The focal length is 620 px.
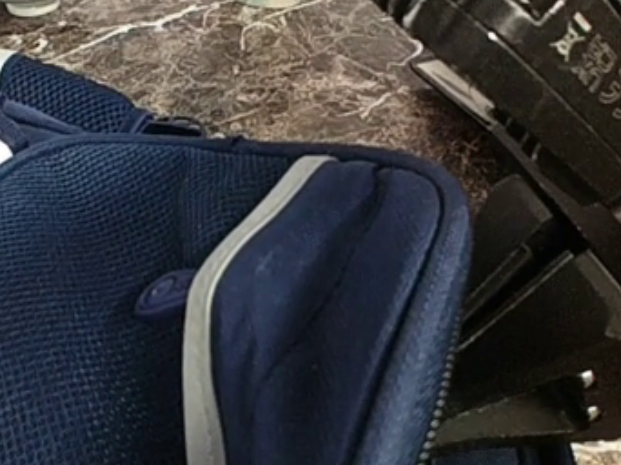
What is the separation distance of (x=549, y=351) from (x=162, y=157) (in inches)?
4.78

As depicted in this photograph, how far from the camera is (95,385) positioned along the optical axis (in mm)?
133

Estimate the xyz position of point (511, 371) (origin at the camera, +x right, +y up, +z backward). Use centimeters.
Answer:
(4.3, -2.9, -12.6)

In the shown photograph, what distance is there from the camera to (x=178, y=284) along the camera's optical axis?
0.155 metres

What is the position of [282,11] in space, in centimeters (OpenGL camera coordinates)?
(-2.4, 19.9, -54.1)

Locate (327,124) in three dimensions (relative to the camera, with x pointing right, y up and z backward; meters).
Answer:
(0.012, 0.074, -0.422)

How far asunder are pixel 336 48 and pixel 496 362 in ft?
1.372

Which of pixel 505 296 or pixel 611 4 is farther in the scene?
pixel 505 296

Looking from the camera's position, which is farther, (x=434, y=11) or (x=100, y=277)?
(x=100, y=277)

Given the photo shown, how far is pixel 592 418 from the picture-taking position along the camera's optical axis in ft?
0.452

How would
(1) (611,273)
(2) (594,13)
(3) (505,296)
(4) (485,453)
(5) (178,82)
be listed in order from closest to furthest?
(2) (594,13) < (1) (611,273) < (3) (505,296) < (4) (485,453) < (5) (178,82)

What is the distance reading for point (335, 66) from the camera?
0.482 meters

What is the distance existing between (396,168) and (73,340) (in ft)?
0.276

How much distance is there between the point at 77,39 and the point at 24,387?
40.0cm

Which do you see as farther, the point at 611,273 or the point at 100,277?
the point at 100,277

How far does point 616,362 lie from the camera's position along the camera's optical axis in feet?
0.381

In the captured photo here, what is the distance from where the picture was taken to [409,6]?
7.7 cm

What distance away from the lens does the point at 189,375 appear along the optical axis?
13.5 cm

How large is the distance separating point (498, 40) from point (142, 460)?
10.6 centimetres

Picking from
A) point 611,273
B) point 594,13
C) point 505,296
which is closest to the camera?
point 594,13

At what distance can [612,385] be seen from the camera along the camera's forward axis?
12.5 centimetres

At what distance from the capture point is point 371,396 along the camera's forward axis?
0.081 metres

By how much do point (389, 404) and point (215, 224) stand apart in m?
0.103
